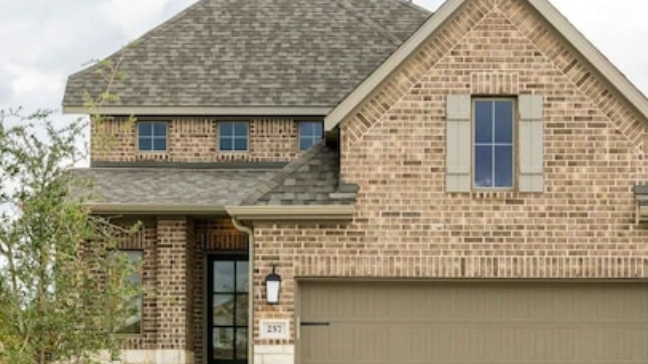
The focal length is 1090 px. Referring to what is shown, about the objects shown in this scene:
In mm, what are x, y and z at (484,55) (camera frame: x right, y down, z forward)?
(2221, -1759, 14995)

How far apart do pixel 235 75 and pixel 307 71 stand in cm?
143

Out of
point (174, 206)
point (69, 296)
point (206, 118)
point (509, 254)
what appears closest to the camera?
point (69, 296)

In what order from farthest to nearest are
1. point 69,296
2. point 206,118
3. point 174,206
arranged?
point 206,118 → point 174,206 → point 69,296

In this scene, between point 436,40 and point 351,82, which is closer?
point 436,40

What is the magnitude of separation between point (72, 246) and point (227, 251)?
8653 mm

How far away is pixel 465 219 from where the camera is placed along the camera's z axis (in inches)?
585

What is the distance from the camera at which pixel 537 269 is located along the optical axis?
1476 centimetres

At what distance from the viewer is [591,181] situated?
584 inches

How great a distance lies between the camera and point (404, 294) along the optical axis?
15113 millimetres

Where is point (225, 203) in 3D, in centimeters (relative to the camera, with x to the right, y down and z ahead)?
(-162, 36, 1807)

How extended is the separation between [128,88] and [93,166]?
174 centimetres

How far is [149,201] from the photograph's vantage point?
59.3 feet

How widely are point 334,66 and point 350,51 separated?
2.26 ft

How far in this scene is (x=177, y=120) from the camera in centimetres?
2120

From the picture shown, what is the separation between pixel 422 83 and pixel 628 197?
10.7 feet

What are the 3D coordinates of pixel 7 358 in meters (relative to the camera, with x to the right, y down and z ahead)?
(-2.99, 1.67, 10.41)

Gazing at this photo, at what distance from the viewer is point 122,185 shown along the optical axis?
63.1 ft

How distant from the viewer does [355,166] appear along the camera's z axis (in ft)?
49.2

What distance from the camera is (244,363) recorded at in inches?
745

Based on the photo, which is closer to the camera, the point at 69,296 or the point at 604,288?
the point at 69,296

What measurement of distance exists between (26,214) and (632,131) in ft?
27.9

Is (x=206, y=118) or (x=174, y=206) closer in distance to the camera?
(x=174, y=206)
